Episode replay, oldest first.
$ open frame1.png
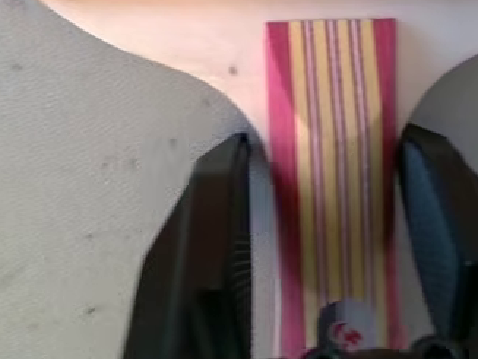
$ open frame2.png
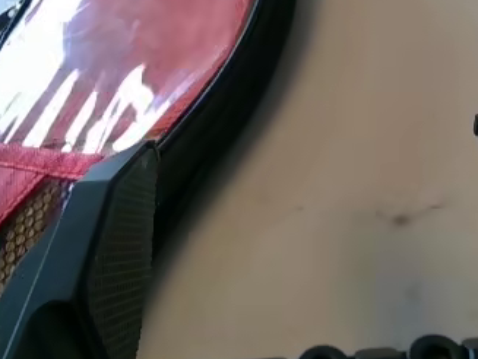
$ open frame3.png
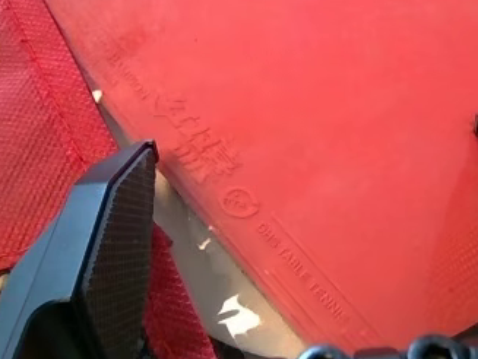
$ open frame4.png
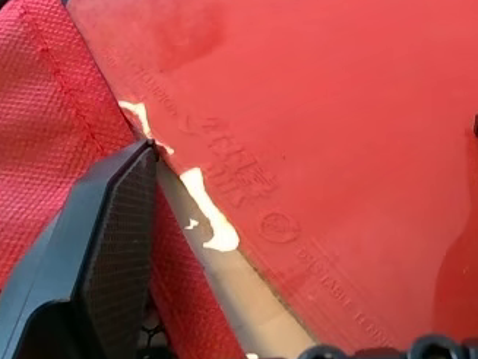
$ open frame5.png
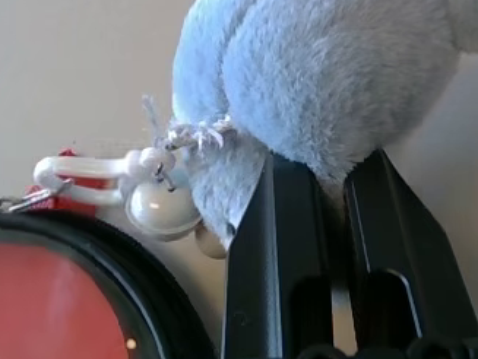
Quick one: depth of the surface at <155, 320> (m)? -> 0.168 m from the camera.
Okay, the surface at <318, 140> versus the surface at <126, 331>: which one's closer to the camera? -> The surface at <318, 140> sits closer.
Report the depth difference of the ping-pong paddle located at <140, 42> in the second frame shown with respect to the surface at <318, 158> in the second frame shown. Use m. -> 0.042 m farther.
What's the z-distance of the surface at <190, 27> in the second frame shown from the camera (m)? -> Looks like 0.233 m.
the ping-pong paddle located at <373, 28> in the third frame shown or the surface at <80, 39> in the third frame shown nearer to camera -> It's the ping-pong paddle located at <373, 28> in the third frame shown.
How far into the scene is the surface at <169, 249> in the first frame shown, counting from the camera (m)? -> The camera is 0.094 m from the surface at <169, 249> in the first frame shown.
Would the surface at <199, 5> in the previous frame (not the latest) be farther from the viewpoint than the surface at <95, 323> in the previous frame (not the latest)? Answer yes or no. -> yes
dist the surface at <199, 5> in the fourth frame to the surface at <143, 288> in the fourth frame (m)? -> 0.067 m
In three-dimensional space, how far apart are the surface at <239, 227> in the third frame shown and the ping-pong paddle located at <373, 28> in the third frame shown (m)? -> Looks like 0.054 m.
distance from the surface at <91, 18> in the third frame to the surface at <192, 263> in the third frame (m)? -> About 0.067 m, straight-line.
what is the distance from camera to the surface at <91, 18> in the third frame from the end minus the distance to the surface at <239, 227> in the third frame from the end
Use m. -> Looks like 0.024 m.
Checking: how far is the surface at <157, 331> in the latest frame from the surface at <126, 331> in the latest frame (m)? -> Somewhere around 0.011 m.
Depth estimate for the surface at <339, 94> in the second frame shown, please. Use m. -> Approximately 0.208 m.
